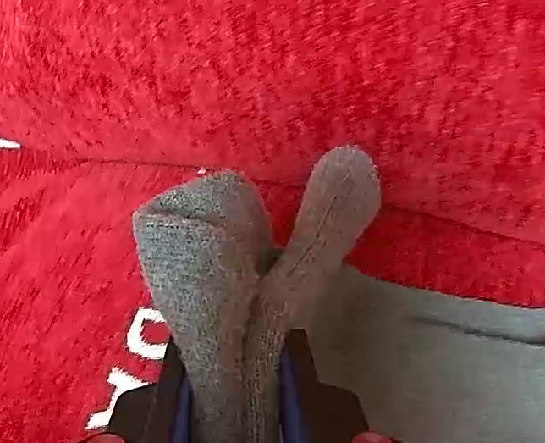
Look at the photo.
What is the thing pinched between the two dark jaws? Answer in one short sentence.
It is a piece of soft grey knitted cloth, bunched up in the gripper.

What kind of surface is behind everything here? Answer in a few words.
Fuzzy red fabric

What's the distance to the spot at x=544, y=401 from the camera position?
0.200 metres

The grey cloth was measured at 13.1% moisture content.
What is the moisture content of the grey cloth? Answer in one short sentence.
The grey cloth has a moisture content of 13.1%.

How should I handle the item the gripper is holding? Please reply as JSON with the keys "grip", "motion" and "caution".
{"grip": "gentle but firm pinch", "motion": "lift slowly and smoothly", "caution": "avoid snagging or stretching the knit"}

